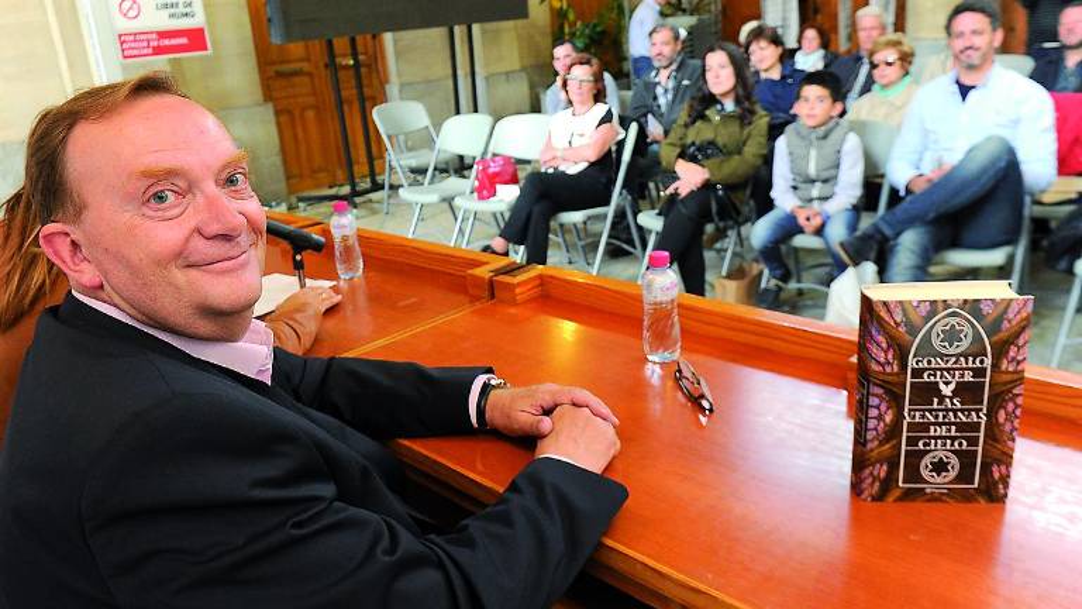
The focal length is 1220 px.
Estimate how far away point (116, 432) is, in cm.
151.7
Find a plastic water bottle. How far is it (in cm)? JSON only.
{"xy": [661, 310], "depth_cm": 227.9}
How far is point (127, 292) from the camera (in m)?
1.672
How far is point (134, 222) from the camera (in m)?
1.654
